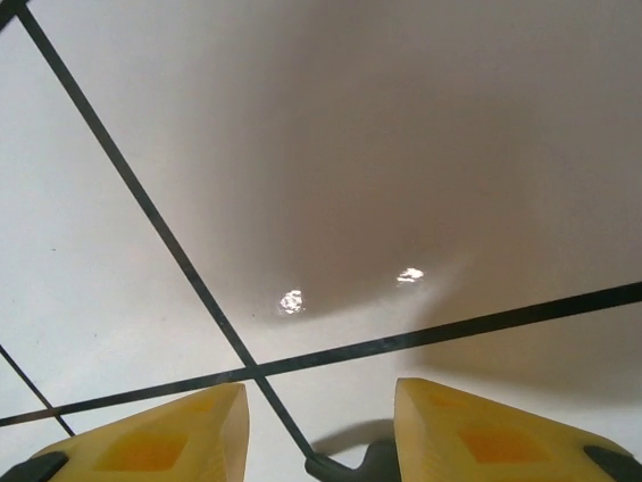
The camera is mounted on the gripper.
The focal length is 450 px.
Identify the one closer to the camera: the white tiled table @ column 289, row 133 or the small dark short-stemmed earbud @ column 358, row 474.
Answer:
The white tiled table
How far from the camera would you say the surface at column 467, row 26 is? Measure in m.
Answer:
0.068 m
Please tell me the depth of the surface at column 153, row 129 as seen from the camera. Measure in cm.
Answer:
9.4 cm
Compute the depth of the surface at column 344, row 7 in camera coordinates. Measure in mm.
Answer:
72 mm
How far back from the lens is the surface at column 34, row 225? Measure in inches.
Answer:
4.7 in
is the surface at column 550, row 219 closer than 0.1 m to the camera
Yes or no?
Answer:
Yes
